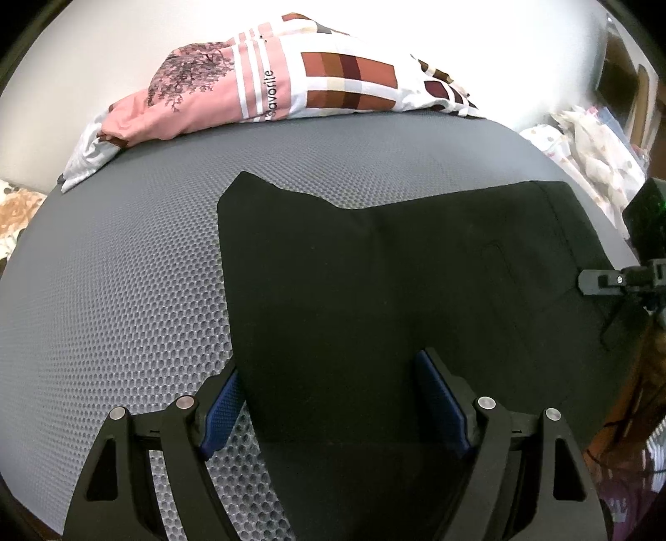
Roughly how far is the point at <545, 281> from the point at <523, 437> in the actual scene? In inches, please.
6.3 in
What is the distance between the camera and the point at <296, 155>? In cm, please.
26.3 cm
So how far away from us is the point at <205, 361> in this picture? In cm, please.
12.6 cm
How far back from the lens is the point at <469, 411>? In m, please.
0.067 m
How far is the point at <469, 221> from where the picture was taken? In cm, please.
18.0 cm
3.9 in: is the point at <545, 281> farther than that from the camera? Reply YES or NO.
YES
